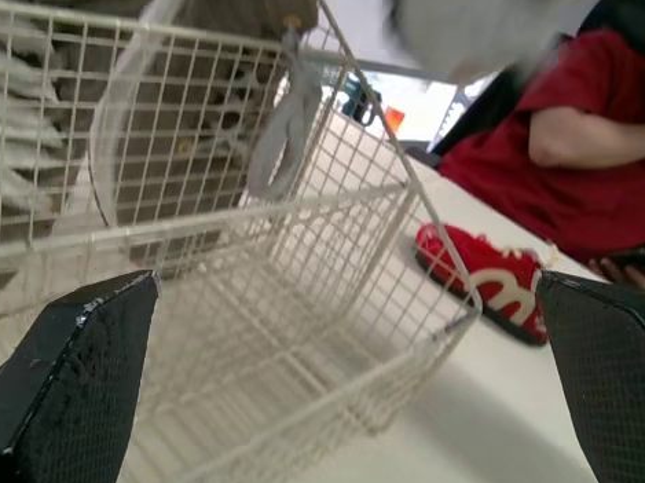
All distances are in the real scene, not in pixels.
How far is pixel (x=69, y=2) away from pixel (x=336, y=396)? No need to be exact. Reply in plain English.

I get 179 mm.

Determine whether pixel (x=336, y=396) or pixel (x=83, y=442) is closer to the camera. Reply in plain English.

It looks like pixel (x=83, y=442) is nearer.

Which is at less depth: pixel (x=304, y=54) or pixel (x=69, y=2)? Reply in plain English.

It's pixel (x=69, y=2).

Looking at this photo, what's the depth of pixel (x=21, y=468)? No need to be exact. Reply in plain English.

Depth: 55 mm.

Say the depth of pixel (x=618, y=365). No need to be exact. Reply in plain English.

Roughly 78 mm.

distance from camera to pixel (x=143, y=280)? No need to be exact. Reply in plain English.

Estimated at 93 mm.

